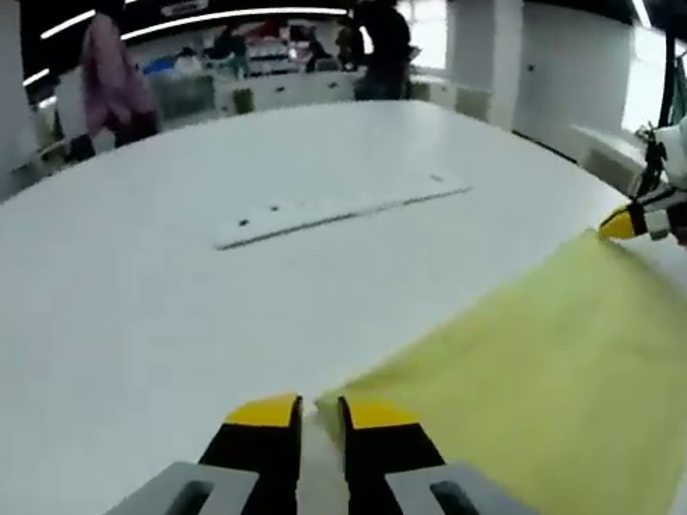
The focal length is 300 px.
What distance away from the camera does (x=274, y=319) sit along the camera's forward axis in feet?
0.555

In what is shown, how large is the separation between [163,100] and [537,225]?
6.861 ft

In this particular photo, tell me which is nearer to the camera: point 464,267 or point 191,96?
point 464,267

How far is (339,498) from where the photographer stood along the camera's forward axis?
9.2cm

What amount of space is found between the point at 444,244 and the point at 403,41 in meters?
2.134

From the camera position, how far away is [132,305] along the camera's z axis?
0.554ft

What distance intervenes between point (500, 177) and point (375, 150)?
189 mm

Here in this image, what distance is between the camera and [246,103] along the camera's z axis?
1.812m

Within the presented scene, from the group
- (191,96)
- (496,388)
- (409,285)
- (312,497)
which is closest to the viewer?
(312,497)

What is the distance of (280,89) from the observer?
1.866 metres

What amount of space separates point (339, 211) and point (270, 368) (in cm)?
16.6

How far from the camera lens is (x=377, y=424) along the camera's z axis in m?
0.087

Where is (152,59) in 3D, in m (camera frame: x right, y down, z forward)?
(-3.423, -3.777, 3.756)

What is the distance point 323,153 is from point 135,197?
26.6 cm

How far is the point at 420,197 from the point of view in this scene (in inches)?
11.83

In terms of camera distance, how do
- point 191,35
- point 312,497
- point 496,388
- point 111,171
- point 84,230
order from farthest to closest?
point 191,35 → point 111,171 → point 84,230 → point 496,388 → point 312,497

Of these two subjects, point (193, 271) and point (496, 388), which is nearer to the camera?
point (496, 388)

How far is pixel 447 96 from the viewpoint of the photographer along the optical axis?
8.066 feet

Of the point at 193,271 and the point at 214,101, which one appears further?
the point at 214,101

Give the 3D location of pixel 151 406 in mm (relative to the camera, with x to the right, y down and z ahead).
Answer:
(-98, 76, 115)

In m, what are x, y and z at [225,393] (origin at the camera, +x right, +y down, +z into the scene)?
(-0.058, 0.068, 0.128)

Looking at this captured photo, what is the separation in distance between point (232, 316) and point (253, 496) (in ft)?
0.429

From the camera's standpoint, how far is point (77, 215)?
0.283 m
